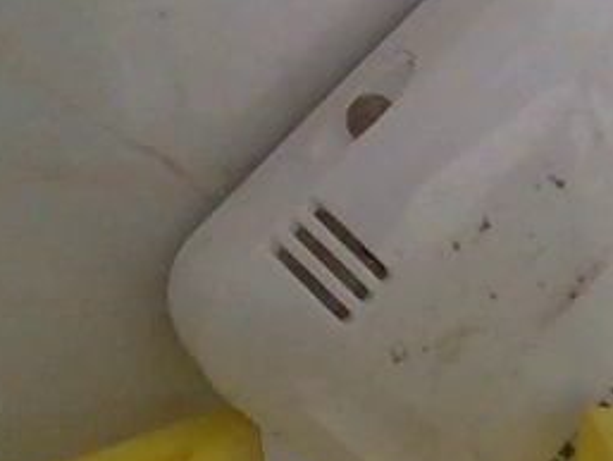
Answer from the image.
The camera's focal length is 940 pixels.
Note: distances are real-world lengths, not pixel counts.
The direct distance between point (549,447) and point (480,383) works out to 11 mm.
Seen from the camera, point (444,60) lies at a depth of 83 mm.
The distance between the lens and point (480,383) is 89 mm.
